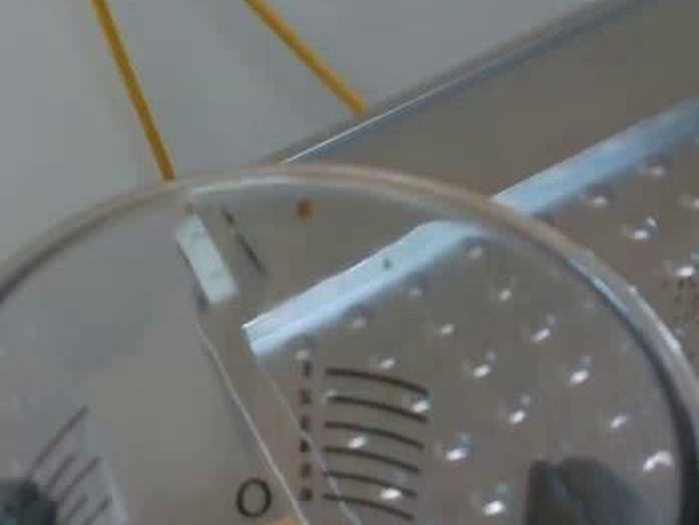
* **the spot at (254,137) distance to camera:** 108.6 cm
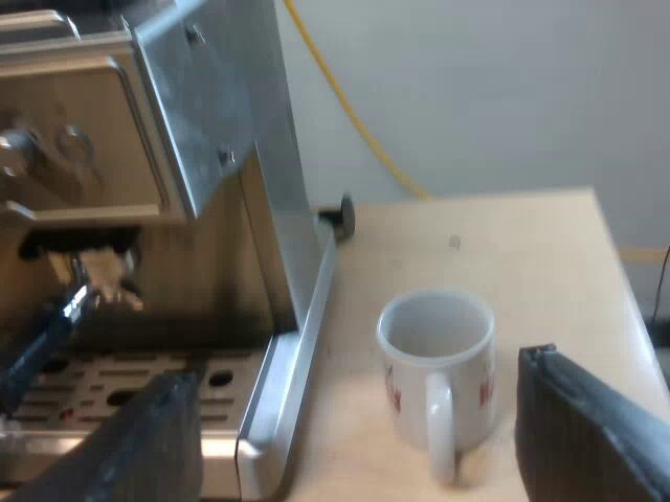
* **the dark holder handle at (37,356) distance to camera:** 38.0 cm
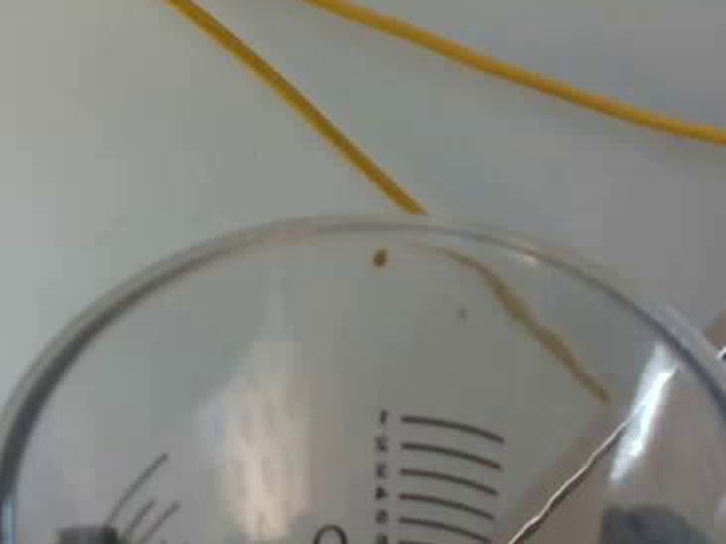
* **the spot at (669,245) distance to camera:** 103.0 cm
